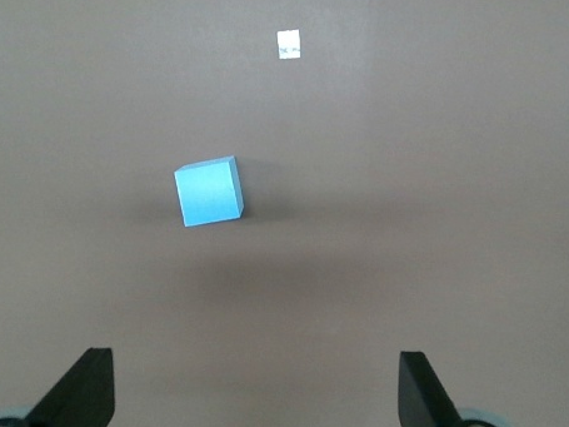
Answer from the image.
Prompt: Would lining up on the blue cube seen at 209,192 mean heading right? Yes or no?
Response: No.

Prompt: Determine the axial distance between the fingertips and the small white paper tag seen at 288,44. Measure in millimeters.
Response: 395 millimetres.

Prompt: to point at the small white paper tag seen at 288,44 how must the gripper move in left right and up down
Measure in millimeters.
Response: 9 millimetres to the right, then 176 millimetres up.

Prompt: tell me up or down in the wrist image to point at the blue cube seen at 209,192
Response: Up.

